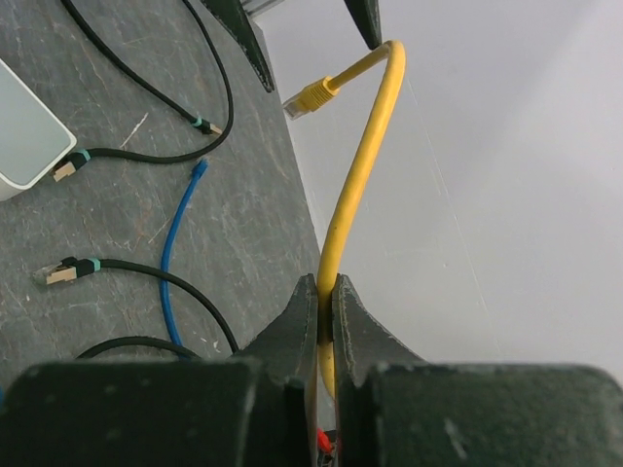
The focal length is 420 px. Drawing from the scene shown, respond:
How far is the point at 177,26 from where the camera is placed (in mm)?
544

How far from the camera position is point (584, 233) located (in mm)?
595

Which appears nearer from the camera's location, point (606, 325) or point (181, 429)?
point (181, 429)

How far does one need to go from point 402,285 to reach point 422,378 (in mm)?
678

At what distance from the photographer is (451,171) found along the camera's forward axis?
67.9cm

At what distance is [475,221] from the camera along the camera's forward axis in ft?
2.151

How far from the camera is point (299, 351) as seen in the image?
0.080m

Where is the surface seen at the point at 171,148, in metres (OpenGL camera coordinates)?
(-0.146, 0.090, -0.449)

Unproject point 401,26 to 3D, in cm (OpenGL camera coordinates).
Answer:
(16.0, 36.7, -73.7)

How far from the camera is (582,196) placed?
0.601 m

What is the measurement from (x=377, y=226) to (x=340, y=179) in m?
0.110

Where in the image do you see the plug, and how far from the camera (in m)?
(312, 97), 0.238 m

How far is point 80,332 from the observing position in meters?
0.290

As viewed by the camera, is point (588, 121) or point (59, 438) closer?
point (59, 438)

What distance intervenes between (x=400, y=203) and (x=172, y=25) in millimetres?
424

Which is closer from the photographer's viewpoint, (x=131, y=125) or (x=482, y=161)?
(x=131, y=125)

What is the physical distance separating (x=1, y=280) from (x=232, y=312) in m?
0.225

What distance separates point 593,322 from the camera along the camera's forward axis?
58.0 centimetres
